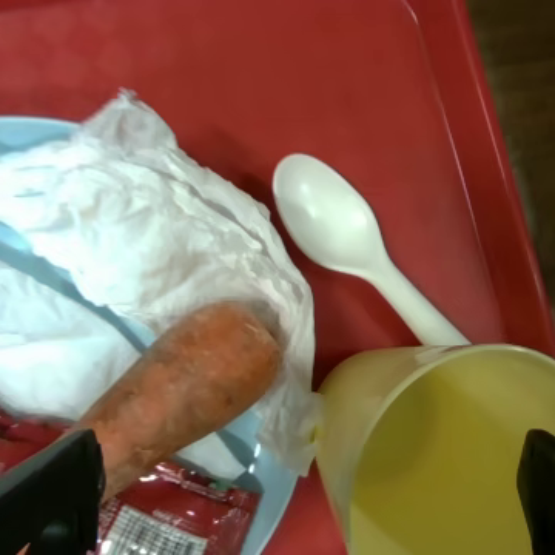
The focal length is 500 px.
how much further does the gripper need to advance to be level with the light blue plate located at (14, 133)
approximately 93mm
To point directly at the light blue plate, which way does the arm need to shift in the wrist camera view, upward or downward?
up
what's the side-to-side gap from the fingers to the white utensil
right: 5mm
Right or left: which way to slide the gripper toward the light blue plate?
left
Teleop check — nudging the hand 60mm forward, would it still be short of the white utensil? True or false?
true
